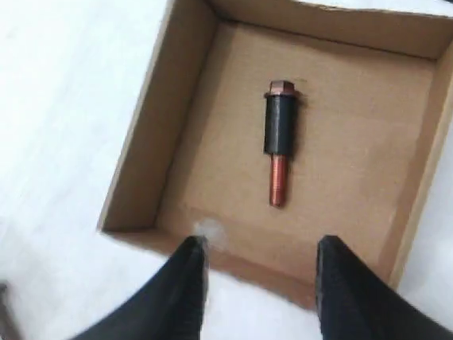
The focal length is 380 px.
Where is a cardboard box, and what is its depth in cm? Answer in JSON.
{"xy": [377, 74], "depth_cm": 22.6}
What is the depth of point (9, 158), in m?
0.291
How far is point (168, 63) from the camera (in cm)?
21.1
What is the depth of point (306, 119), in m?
0.234
